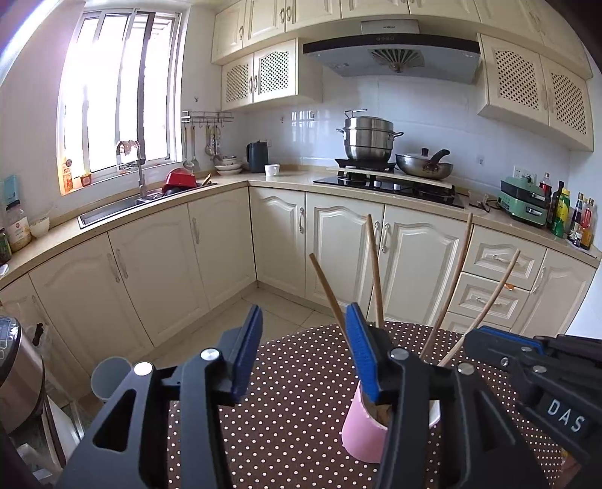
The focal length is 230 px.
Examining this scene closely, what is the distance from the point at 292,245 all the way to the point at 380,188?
582mm

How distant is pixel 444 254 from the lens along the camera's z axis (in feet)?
2.862

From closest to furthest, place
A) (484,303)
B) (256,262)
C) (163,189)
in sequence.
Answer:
1. (484,303)
2. (163,189)
3. (256,262)

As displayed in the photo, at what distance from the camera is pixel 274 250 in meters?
1.433

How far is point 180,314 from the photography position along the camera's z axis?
1110 mm

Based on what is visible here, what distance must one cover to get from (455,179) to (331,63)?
1.039 metres

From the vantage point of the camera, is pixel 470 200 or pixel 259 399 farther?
pixel 470 200

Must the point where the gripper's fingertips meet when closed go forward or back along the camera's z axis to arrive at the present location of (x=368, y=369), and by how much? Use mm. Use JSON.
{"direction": "back", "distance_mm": 54}

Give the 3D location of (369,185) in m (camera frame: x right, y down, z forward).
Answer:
(0.332, -0.333, 1.097)

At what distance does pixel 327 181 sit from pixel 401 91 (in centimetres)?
81.3

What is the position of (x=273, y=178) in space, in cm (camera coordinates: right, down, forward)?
(-17.9, -44.2, 134.5)

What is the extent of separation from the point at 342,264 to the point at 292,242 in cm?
31.5

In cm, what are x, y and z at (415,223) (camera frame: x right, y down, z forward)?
(47.7, -12.3, 90.3)

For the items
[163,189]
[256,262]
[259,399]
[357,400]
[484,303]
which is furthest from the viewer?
[256,262]

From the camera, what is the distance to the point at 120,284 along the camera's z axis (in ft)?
2.553

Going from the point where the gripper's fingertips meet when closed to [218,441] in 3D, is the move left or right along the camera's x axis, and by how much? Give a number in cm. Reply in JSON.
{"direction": "left", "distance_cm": 2.2}

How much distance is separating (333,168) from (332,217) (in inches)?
21.63

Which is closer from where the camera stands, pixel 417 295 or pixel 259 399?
pixel 259 399

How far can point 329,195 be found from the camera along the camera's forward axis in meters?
1.088

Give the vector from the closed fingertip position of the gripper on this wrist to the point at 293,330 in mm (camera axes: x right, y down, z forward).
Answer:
(-57, 412, 1138)

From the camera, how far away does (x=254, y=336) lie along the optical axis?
0.326 feet

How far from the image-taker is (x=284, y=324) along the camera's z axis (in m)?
1.307

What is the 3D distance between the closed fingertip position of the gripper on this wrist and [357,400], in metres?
0.098

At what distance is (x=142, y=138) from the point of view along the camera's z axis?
3.827ft

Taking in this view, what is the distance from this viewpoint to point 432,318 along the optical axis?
3.306 feet

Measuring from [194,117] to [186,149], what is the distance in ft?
0.851
